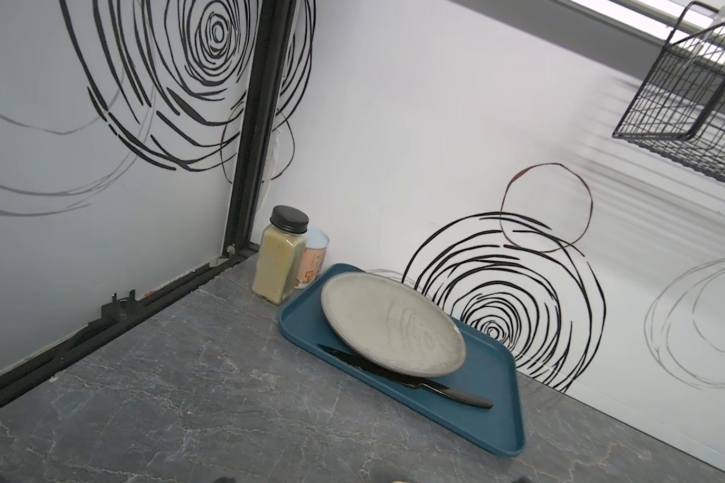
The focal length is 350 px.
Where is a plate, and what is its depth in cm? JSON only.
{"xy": [379, 314], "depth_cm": 48.6}
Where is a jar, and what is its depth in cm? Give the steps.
Location: (284, 239)
Opposite edges: (267, 299), (293, 207)
Size in the image = √((293 - 267)² + (299 - 207)²) = 96 px
Real size ≈ 11.0 cm
Distance from the camera = focal length × real size / size in the image = 350 × 11.0 / 96 = 40.1 cm
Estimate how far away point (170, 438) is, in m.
0.262
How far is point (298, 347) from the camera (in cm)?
39.2
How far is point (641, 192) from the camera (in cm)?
46.0
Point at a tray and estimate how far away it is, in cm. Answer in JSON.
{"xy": [495, 428], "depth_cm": 40.1}
